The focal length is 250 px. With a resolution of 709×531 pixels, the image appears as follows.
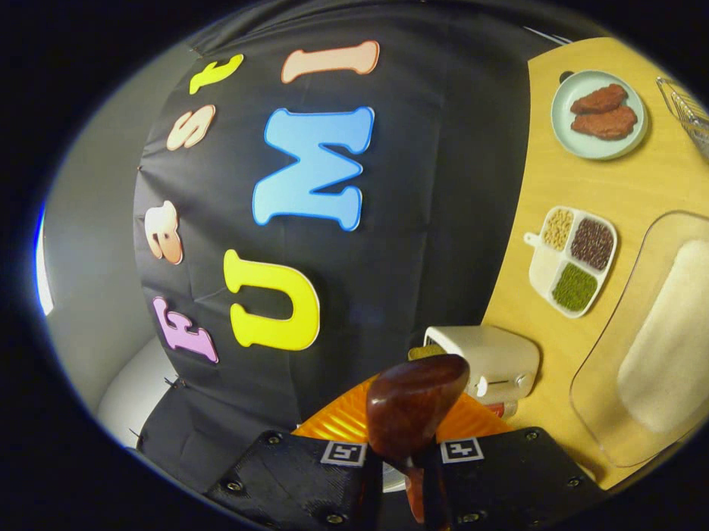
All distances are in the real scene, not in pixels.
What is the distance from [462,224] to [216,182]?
690 mm

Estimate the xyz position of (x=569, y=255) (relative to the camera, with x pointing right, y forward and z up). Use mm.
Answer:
(317, 262, 21)

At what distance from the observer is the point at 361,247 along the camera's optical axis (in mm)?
584

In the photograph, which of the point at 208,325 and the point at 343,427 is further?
the point at 208,325

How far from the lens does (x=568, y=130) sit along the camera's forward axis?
0.22 metres

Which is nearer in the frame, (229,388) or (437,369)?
(437,369)

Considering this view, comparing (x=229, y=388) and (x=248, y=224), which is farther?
(x=229, y=388)

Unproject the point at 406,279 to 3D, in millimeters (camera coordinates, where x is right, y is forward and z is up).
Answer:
(125, 590, -40)

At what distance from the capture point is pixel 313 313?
25.13 inches

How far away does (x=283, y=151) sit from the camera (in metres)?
0.55

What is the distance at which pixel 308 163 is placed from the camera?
0.55 meters

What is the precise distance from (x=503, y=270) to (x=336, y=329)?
0.46m

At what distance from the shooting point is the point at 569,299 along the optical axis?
253 mm

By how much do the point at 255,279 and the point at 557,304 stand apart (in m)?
0.68

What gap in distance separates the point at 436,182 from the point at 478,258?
23.4 centimetres

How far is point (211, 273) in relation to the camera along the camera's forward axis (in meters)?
0.67

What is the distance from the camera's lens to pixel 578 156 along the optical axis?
22.8 cm
